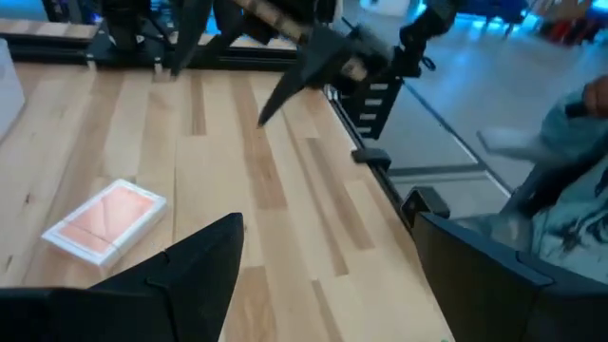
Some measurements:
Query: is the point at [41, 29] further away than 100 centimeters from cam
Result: No.
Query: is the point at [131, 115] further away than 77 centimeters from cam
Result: No.
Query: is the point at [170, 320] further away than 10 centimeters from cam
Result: No.
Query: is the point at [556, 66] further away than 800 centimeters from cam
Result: No.
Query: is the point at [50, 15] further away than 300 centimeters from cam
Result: No.
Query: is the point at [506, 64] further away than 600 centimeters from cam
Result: No.
